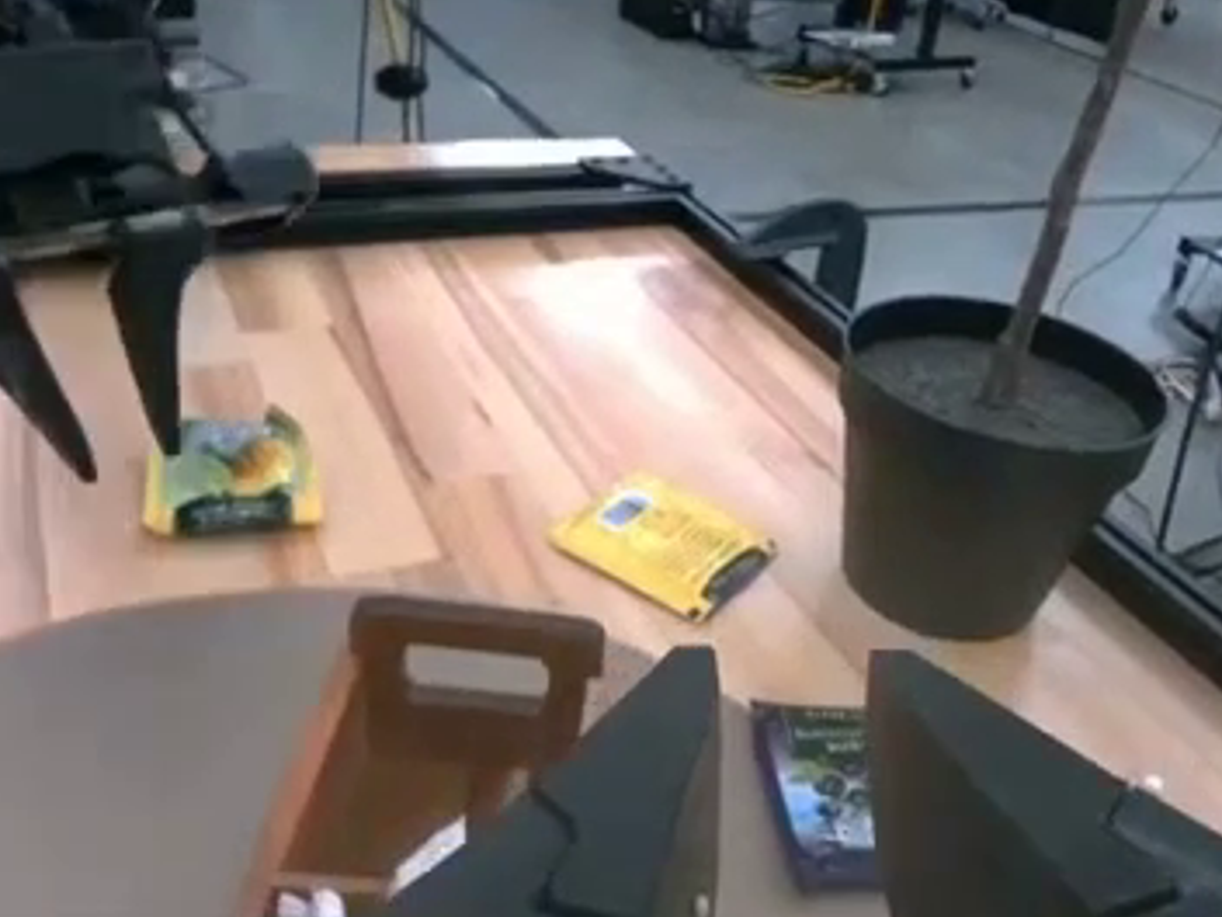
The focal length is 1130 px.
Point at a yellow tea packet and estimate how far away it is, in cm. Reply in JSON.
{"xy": [650, 533], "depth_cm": 45.7}
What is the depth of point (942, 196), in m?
3.551
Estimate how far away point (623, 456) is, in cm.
51.5
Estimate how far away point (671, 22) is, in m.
4.936
